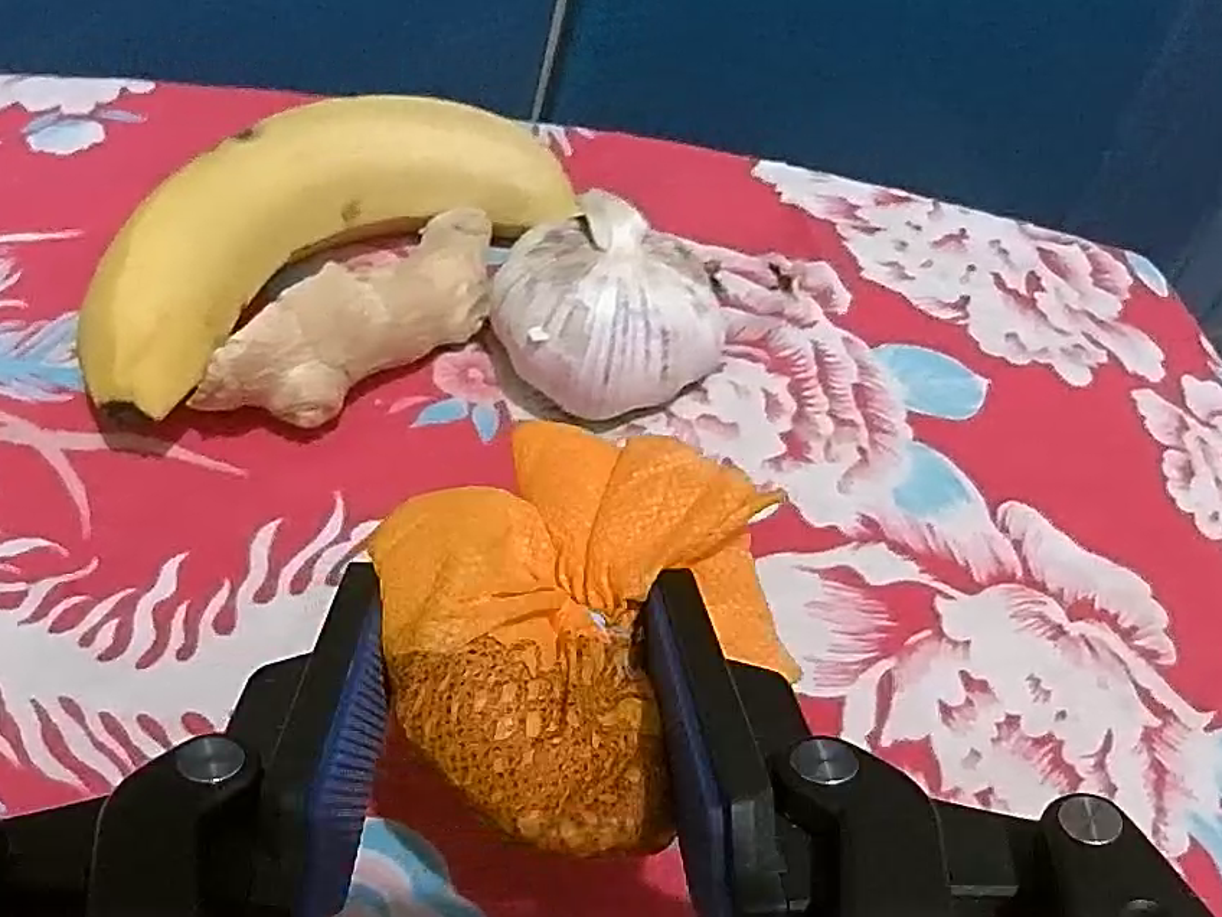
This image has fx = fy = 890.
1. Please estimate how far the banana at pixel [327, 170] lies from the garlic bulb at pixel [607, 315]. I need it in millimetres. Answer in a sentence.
The actual distance between the banana at pixel [327, 170] and the garlic bulb at pixel [607, 315] is close to 80 millimetres.
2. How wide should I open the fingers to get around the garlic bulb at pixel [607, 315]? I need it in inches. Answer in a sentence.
The garlic bulb at pixel [607, 315] is roughly 2.0 inches across.
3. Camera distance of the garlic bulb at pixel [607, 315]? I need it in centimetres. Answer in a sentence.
In camera coordinates, the garlic bulb at pixel [607, 315] has a depth of 18.8 centimetres.
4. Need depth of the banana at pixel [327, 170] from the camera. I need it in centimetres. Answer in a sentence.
The camera sees the banana at pixel [327, 170] at a depth of 21.3 centimetres.
